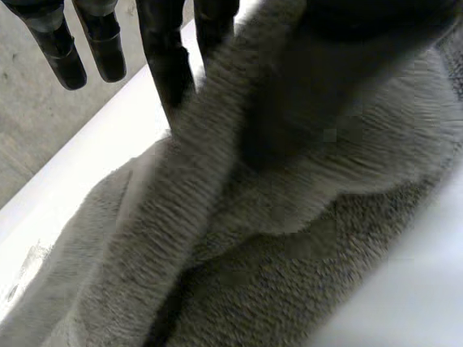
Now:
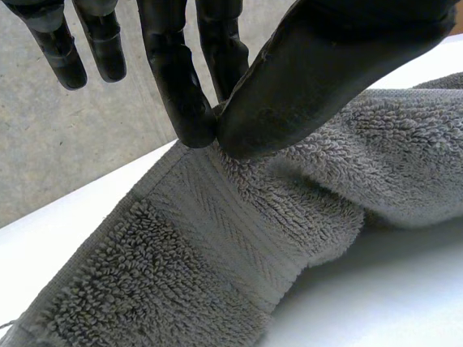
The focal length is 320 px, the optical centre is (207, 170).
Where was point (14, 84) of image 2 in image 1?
out of view
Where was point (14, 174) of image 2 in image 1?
out of view
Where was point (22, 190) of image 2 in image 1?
out of view
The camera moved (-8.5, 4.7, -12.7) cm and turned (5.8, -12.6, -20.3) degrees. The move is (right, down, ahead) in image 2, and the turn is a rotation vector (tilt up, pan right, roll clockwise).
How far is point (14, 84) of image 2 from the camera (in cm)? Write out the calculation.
In image 1: out of view, so can't triangulate
Depth by eye ≈ 58.6 cm
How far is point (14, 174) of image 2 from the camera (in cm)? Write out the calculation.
In image 1: out of view, so can't triangulate
Depth by eye ≈ 60.5 cm
